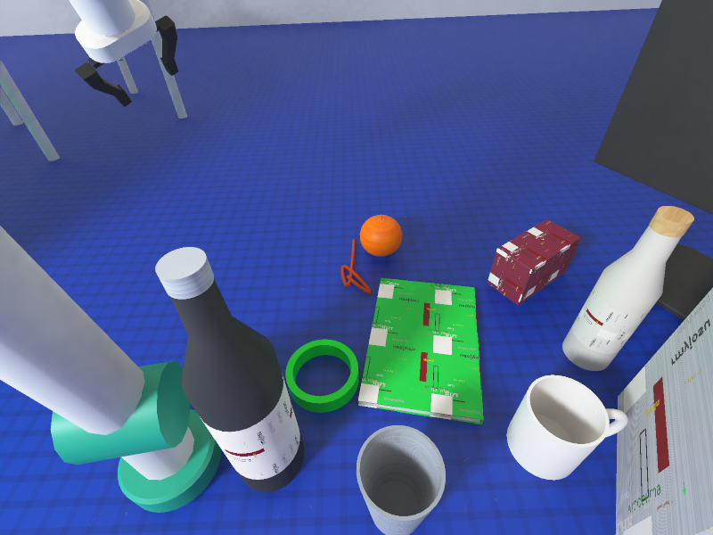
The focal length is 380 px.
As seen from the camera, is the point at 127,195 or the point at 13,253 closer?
the point at 13,253

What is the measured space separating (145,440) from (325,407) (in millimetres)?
204

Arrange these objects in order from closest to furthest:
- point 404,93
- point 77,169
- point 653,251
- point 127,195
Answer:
point 653,251 → point 127,195 → point 77,169 → point 404,93

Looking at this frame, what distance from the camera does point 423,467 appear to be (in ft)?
1.182

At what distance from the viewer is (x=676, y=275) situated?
0.614m

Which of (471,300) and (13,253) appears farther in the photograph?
(471,300)

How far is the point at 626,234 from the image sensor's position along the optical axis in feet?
2.334

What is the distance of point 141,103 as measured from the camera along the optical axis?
132.9 centimetres

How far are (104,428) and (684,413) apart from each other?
0.483m

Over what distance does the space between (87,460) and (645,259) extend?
56.5cm

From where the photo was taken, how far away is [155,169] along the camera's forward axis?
0.962 meters

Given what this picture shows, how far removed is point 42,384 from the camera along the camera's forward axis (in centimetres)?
24.2

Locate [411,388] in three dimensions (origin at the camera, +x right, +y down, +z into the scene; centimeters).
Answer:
(7.0, 15.4, 47.9)

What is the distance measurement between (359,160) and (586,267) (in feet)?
1.866

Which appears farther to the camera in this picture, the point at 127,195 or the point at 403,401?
the point at 127,195

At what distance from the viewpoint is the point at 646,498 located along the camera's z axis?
13.25 inches

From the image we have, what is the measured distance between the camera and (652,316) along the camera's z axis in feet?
1.860

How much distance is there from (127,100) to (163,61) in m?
0.068

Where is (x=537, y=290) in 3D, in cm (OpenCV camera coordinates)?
(29.1, 3.6, 60.5)

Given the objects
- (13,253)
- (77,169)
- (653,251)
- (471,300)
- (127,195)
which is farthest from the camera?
(77,169)

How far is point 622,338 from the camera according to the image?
454mm

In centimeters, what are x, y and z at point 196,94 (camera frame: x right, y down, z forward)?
(-58.9, -63.8, 138.7)

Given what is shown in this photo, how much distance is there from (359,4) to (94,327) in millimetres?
2543
